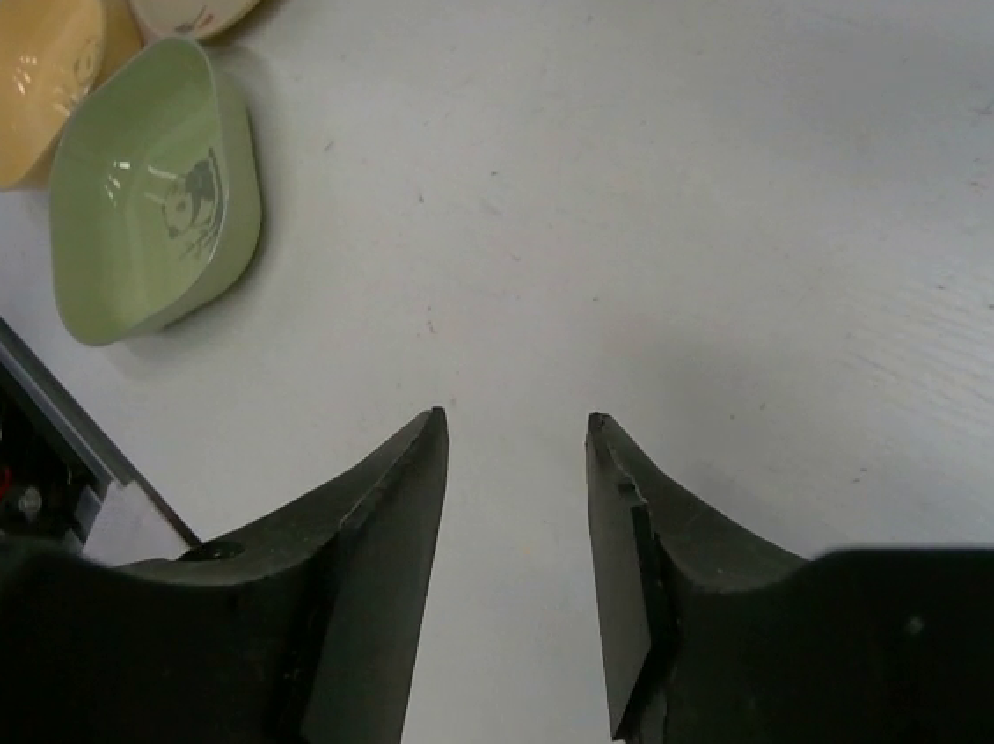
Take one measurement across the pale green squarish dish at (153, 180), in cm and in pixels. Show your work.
Real size ≈ 14.4 cm
Edges: (144, 51), (162, 327)
Apparent size = √((162 - 144)² + (327 - 51)²) = 277 px
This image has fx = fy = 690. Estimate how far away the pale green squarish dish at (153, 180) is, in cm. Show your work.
Distance = focal length · real size / apparent size = 690 · 14.4 / 277 = 35.9 cm
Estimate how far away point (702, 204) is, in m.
0.232
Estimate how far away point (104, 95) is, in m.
0.364
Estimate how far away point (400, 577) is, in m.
0.103
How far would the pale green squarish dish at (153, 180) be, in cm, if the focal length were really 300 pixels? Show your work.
Distance = focal length · real size / apparent size = 300 · 14.4 / 277 = 15.6 cm
